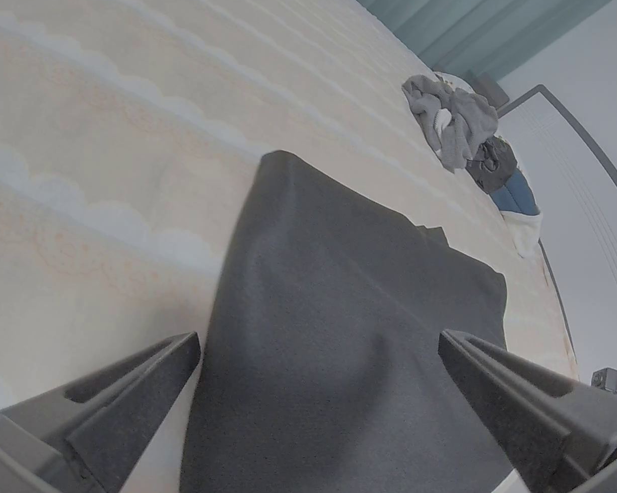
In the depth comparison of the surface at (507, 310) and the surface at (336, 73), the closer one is the surface at (336, 73).
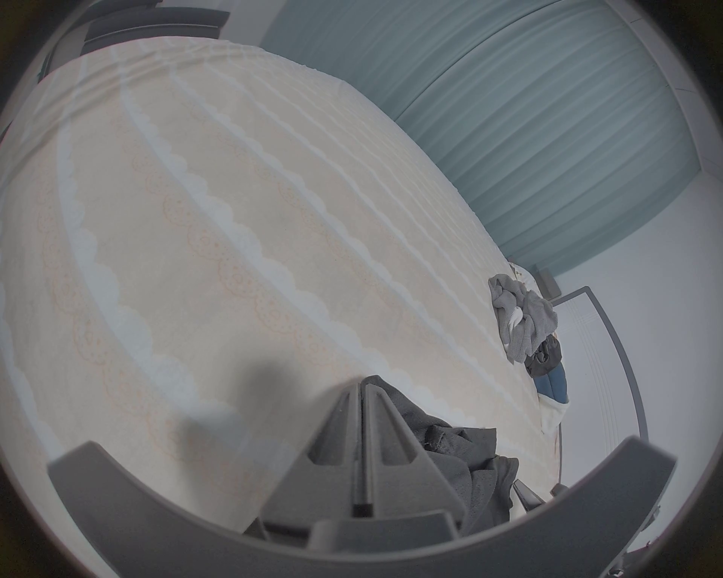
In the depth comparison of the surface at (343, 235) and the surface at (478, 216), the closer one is the surface at (343, 235).
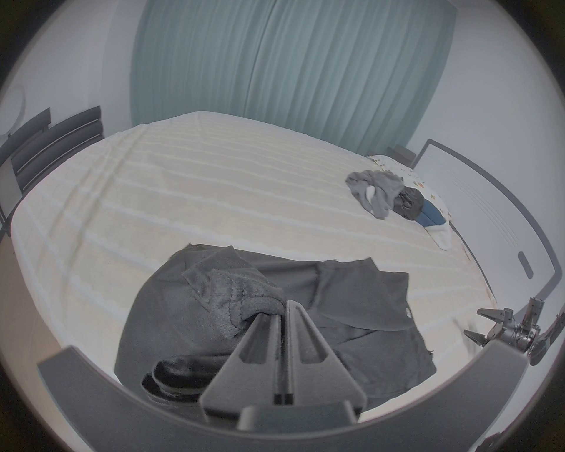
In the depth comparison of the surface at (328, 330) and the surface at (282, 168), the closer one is the surface at (328, 330).
